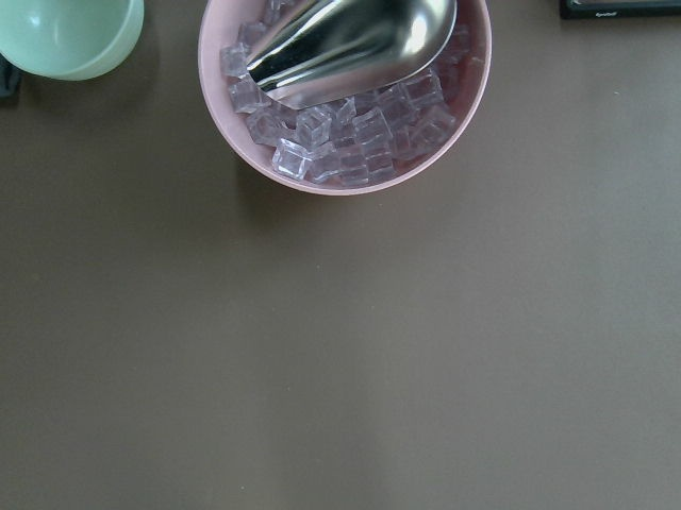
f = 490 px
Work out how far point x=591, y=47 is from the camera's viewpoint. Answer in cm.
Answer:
Approx. 41.1 cm.
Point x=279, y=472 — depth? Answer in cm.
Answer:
Approx. 42.5 cm.
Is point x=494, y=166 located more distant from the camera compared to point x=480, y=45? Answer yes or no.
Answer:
Yes.
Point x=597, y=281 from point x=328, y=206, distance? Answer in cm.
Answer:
Approx. 23.2 cm.
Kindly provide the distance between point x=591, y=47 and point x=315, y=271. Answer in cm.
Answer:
Approx. 29.9 cm.
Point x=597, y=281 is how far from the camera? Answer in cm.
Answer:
Approx. 40.3 cm.
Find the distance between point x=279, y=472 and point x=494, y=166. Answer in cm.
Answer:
Approx. 32.1 cm.
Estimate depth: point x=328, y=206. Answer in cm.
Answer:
Approx. 43.0 cm.
